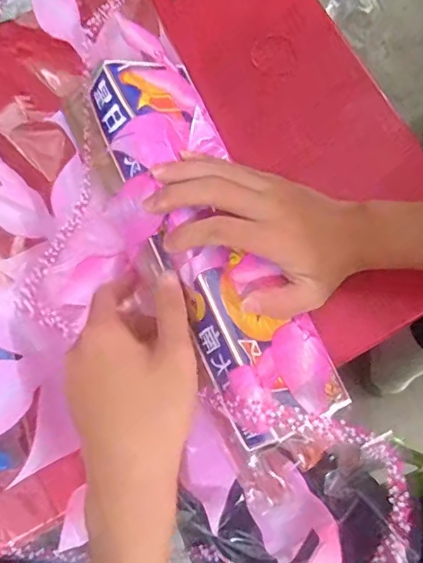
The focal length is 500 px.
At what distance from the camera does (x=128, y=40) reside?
1.379ft

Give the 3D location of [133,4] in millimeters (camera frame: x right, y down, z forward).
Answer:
(-72, -256, 458)

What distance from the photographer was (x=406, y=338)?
2.438 ft

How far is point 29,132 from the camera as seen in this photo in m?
0.45

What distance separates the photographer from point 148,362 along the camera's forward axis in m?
0.29

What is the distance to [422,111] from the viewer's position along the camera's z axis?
1072 millimetres

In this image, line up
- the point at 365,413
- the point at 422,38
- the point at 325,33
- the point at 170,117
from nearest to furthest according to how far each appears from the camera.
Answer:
1. the point at 170,117
2. the point at 325,33
3. the point at 365,413
4. the point at 422,38

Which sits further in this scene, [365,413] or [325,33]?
[365,413]

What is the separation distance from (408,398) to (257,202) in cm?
69.1

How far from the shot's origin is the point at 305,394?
1.160 feet

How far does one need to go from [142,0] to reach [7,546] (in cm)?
45.9

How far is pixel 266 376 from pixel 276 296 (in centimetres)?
5.8

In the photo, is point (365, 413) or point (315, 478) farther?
point (365, 413)

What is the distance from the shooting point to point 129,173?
39.2 cm

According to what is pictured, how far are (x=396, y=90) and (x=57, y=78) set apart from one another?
0.91m

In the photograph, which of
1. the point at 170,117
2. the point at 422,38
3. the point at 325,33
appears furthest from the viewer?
the point at 422,38

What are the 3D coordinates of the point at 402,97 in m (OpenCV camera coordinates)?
(0.434, -0.420, 1.144)

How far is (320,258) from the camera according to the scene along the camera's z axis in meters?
0.38

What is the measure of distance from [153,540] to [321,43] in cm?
46.1

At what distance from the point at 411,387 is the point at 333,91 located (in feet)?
1.98

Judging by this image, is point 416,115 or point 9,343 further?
point 416,115

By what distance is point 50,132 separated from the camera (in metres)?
0.46

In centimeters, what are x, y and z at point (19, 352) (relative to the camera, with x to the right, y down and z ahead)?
(-14.4, 5.3, 37.4)
